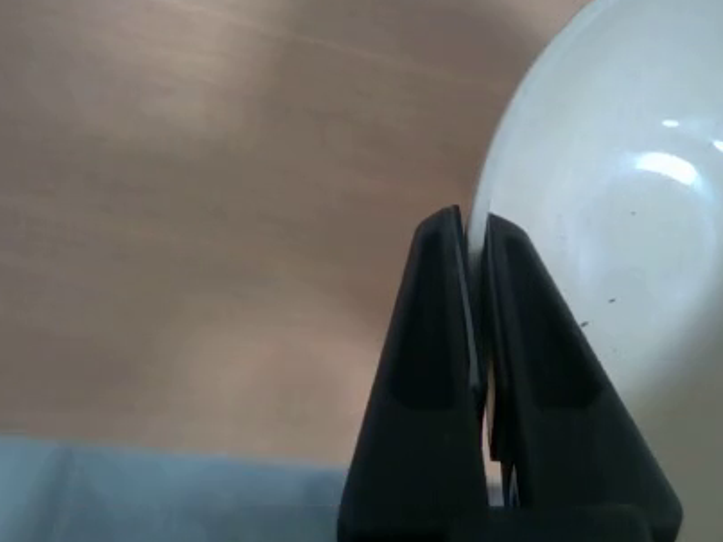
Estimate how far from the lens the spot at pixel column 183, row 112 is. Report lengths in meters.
0.153
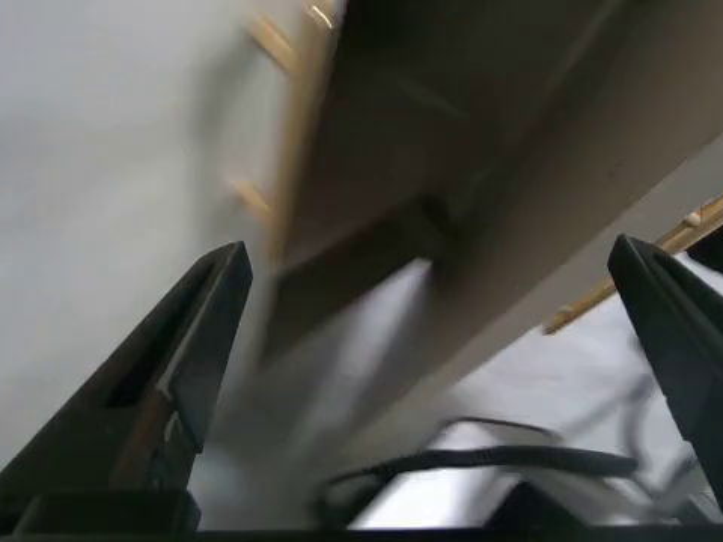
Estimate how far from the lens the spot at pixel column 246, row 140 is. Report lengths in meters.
0.225
